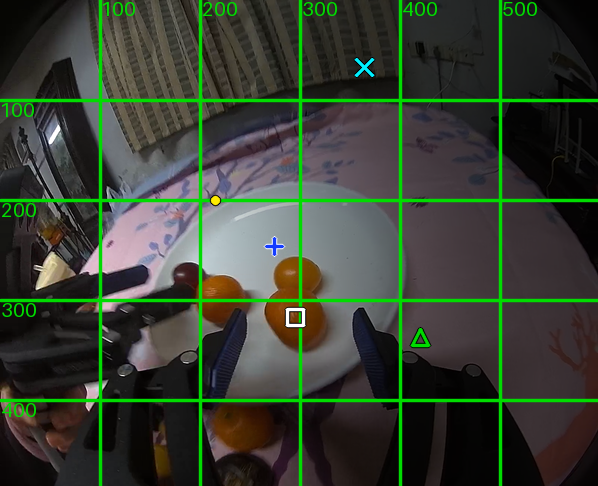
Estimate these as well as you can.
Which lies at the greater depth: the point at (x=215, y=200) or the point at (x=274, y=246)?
point at (x=215, y=200)
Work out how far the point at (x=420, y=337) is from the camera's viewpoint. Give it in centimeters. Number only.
15.1
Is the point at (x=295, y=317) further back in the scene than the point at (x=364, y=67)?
Nope
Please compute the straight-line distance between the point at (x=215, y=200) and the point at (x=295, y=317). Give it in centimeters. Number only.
31.5
